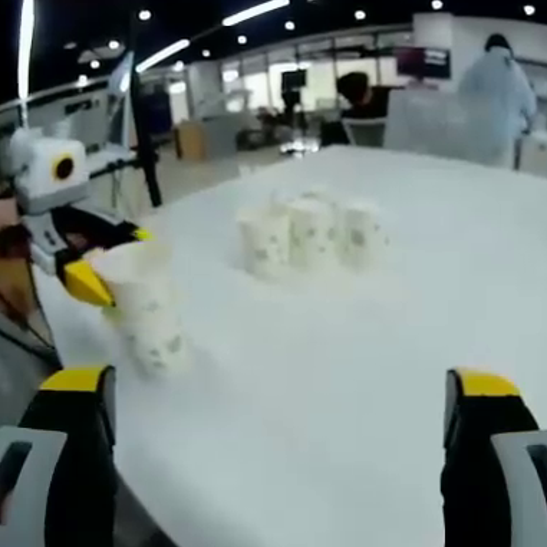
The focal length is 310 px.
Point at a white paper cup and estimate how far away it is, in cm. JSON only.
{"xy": [313, 224], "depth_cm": 37.9}
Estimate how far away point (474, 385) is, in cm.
8.0
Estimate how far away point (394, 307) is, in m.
0.32
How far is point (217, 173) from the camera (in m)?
4.54
